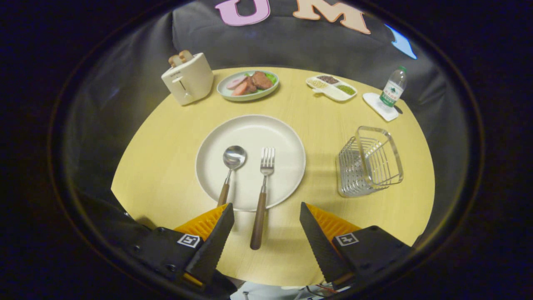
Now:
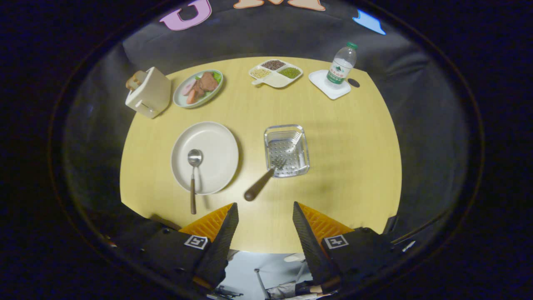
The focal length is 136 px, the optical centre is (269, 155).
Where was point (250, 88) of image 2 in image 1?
[308, 95]
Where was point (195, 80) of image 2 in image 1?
[245, 76]
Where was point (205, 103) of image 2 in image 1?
[256, 100]
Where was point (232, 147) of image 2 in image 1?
[295, 153]
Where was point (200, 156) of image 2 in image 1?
[243, 157]
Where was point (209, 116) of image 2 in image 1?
[260, 113]
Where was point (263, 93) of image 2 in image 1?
[322, 102]
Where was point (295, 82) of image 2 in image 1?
[353, 99]
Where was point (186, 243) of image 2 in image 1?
on the gripper
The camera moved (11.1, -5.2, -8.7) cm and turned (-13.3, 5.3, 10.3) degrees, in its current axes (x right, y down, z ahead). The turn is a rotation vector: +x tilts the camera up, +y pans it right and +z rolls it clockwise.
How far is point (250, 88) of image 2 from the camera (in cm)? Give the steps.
Same point in image 1: (308, 95)
Lens distortion: too large to triangulate
Depth ≈ 42.1 cm
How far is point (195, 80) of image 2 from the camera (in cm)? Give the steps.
Same point in image 1: (245, 76)
Lens distortion: too large to triangulate
Depth ≈ 41.6 cm
